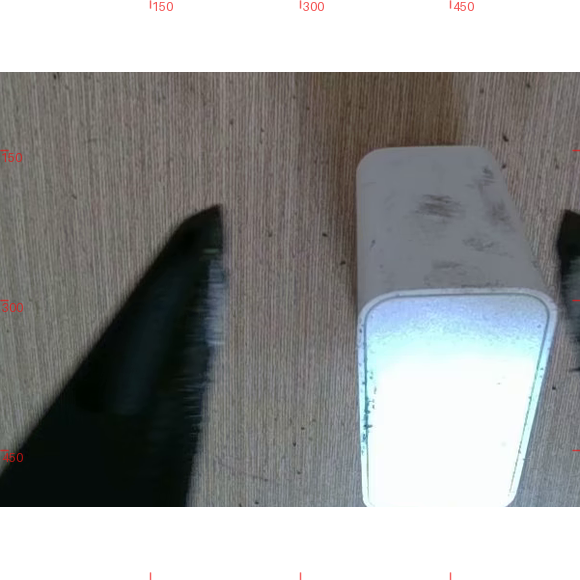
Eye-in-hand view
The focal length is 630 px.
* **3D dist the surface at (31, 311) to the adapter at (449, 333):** 0.11 metres
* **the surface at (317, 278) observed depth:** 0.15 metres
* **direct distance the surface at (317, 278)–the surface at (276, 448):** 0.05 metres
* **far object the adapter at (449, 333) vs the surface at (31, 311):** the surface at (31, 311)
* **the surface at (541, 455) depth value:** 0.16 metres
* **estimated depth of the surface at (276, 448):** 0.17 metres
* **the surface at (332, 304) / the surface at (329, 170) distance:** 0.03 metres
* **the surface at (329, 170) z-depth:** 0.14 metres
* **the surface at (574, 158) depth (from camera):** 0.13 metres
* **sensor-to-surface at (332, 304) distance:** 0.15 metres
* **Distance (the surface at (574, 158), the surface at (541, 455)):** 0.08 metres
